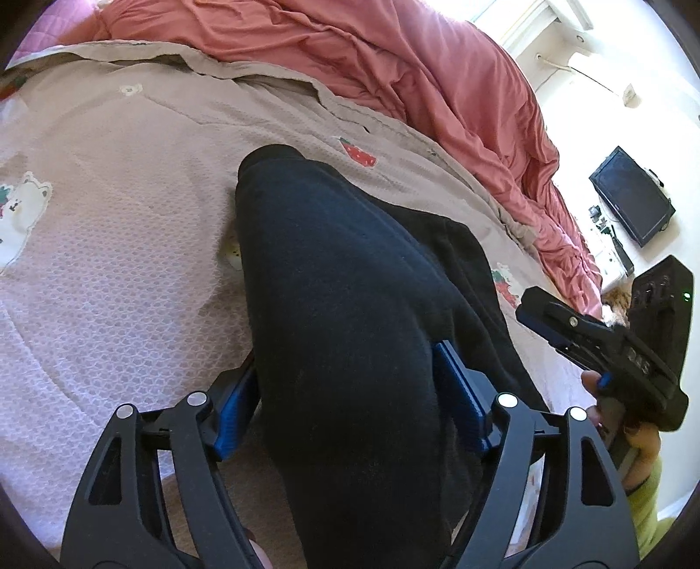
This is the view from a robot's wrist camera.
Checking the spot at (364, 119) against the spot at (545, 419), the farther from the camera turns out to be the spot at (364, 119).
Checking the spot at (462, 403) against the spot at (197, 303), the farther from the camera turns out to be the spot at (197, 303).
The straight-line distance between the spot at (223, 475) and the spot at (364, 119) is 0.50 m.
The distance between the lens and the spot at (223, 475) is 0.08 m.
